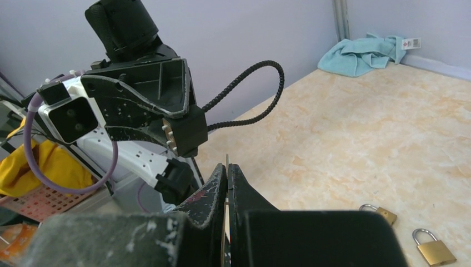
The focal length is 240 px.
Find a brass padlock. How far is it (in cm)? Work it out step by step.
Pixel: (435, 252)
Edge pixels: (422, 255), (441, 240)
Size in pixels = sqrt((441 - 422)**2 + (255 - 240)**2) = 24 px
True size ~ 3.8 cm
Distance = focal length * true size / size in pixels = 240 * 3.8 / 24 = 38.0 cm
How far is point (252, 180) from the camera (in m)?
0.628
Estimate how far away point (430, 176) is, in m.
0.462
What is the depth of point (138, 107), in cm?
25.3
